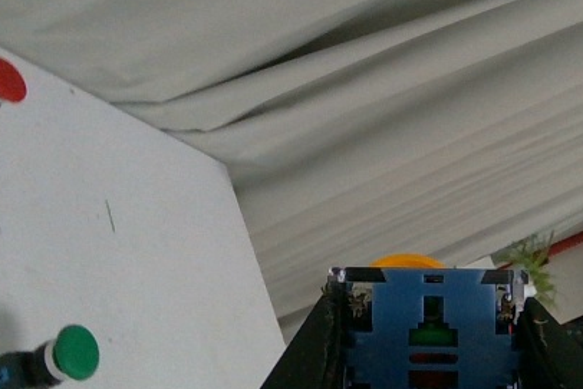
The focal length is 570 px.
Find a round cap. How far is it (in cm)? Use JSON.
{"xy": [76, 355], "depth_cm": 38.1}
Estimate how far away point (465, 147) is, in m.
1.113
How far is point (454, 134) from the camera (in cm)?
101.9
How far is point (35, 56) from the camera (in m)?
0.580
